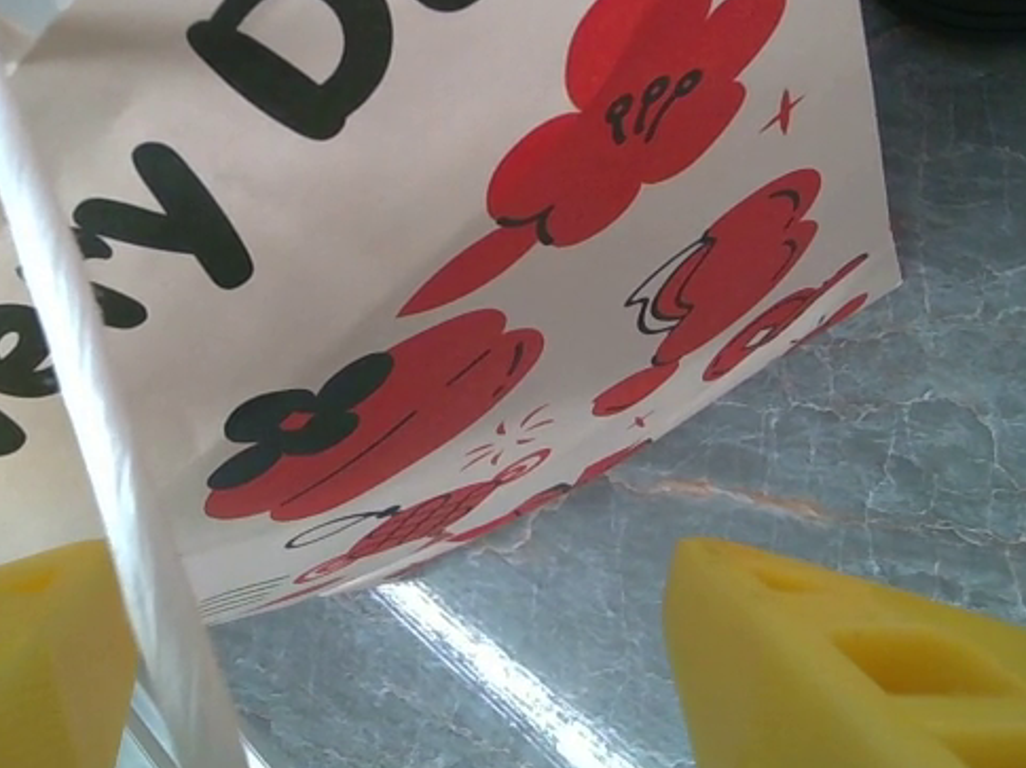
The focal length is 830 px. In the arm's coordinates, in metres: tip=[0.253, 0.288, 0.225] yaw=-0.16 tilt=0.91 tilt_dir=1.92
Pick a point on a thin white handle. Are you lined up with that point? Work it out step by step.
Thin white handle: pixel (85, 398)
Where the gripper would land if lowered straight down: (403, 574)
Gap right in the image ≈ -0.006 m
Gap up in the image ≈ 0.015 m
Image right, in the arm's axes = (cos(yaw), sin(yaw)) = (cos(-0.16), sin(-0.16)) = (0.987, -0.159)
Image up, in the arm's axes = (-sin(yaw), cos(yaw)) = (0.159, 0.987)
Move = gap right × image right + gap up × image up = -0.006 × (0.987, -0.159) + 0.015 × (0.159, 0.987) = (-0.004, 0.016) m
Target = tip + move = (0.253, 0.288) + (-0.004, 0.016) = (0.249, 0.304) m
Length of the move = √((-0.004)² + 0.016²) = 0.016 m
Lined up (within 0.02 m)? 0.016 < 0.02, so yes
